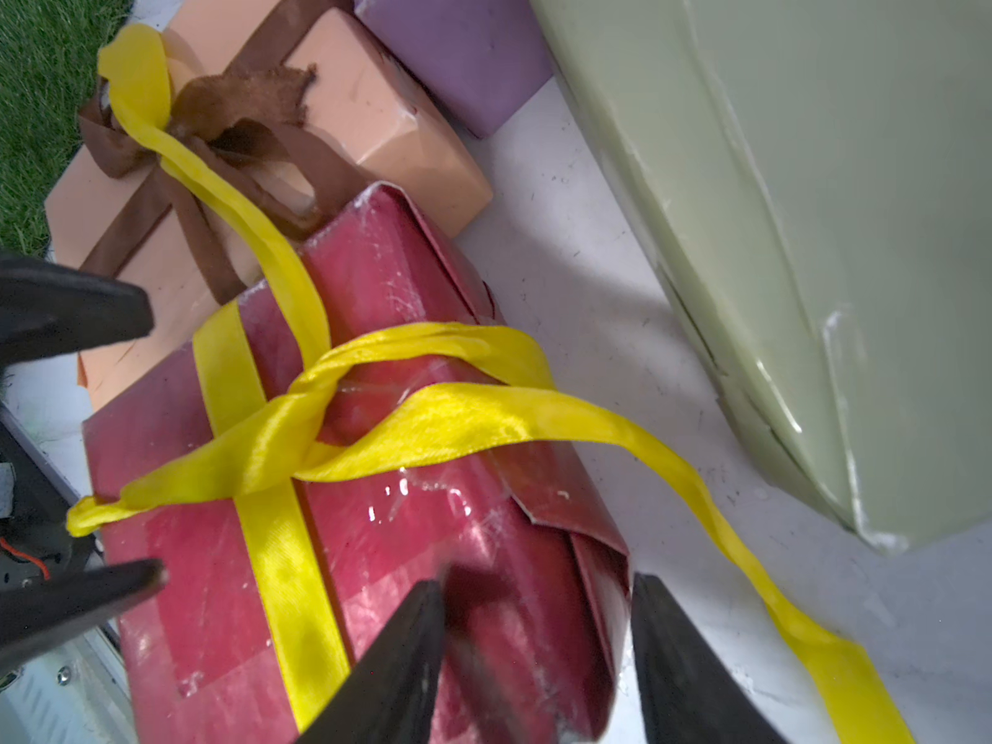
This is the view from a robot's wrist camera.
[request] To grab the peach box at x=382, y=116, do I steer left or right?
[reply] left
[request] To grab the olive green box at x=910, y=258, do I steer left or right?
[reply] right
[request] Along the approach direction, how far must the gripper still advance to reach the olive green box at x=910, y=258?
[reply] 1.6 cm
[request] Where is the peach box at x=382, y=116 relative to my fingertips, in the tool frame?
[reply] 4.7 cm left, 9.4 cm up, 8.2 cm forward
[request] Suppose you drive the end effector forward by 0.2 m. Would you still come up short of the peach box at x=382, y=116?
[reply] no
